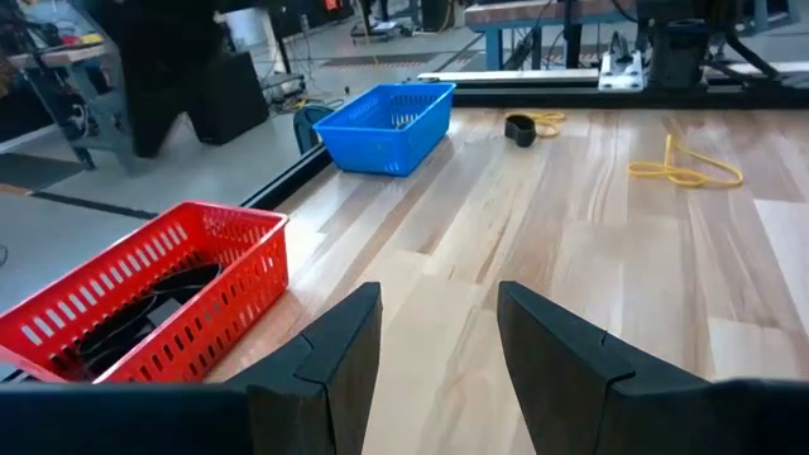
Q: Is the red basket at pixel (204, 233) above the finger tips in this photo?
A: yes
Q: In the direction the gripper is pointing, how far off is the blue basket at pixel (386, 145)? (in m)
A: about 0.319 meters
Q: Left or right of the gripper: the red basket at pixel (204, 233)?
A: left
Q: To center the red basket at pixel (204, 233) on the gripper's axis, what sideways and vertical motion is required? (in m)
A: 0.174 meters to the left, 0.058 meters down
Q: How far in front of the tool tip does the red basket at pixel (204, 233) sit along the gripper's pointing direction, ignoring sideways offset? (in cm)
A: about 21.1 centimeters
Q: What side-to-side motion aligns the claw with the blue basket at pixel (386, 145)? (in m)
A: 0.032 meters to the left
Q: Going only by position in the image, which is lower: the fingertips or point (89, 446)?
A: point (89, 446)
